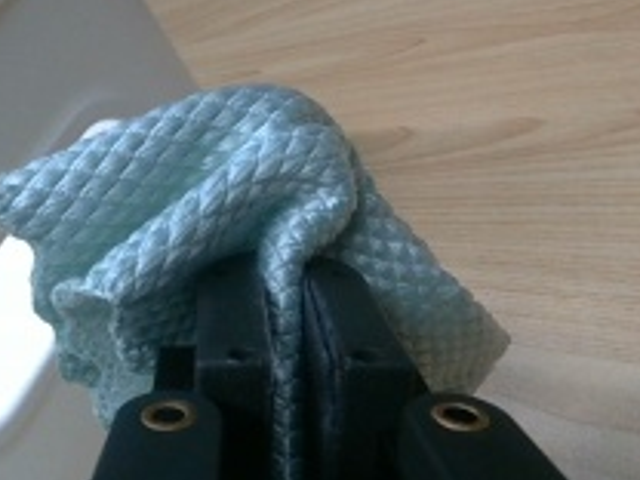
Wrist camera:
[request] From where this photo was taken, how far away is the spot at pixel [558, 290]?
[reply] That's 20.9 cm.
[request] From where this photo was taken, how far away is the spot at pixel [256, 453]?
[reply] That's 7.5 cm.
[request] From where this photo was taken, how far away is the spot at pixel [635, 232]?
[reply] That's 21.2 cm.
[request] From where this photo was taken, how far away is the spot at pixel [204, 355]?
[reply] That's 7.4 cm.
